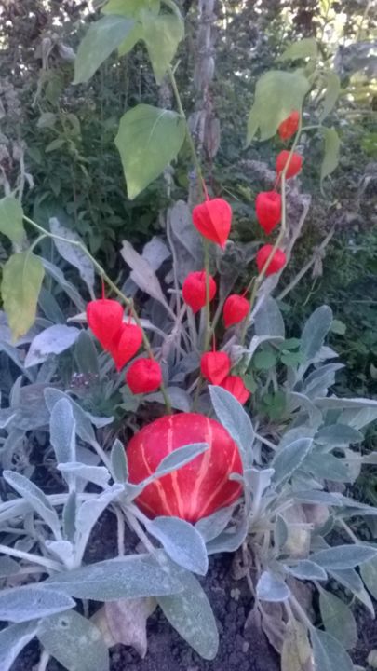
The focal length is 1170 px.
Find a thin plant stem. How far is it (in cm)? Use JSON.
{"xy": [278, 238], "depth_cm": 160.2}
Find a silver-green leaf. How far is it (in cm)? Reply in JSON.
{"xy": [119, 580], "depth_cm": 139.0}
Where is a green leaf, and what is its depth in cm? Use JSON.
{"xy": [148, 143], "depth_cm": 148.4}
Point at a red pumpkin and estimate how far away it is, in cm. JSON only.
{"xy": [191, 477], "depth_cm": 157.1}
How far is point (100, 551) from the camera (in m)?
1.611
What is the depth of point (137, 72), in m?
1.986
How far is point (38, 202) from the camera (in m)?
1.868
